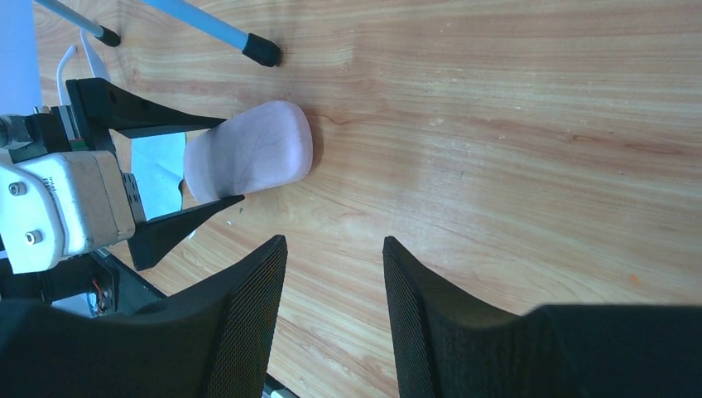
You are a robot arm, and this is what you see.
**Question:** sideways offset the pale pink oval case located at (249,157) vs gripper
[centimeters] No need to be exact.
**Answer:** left 7 cm

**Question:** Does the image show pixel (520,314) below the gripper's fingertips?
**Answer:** yes

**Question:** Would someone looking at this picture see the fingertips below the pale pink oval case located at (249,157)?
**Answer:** yes

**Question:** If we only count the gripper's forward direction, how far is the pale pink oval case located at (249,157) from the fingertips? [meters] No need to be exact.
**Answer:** 0.11 m

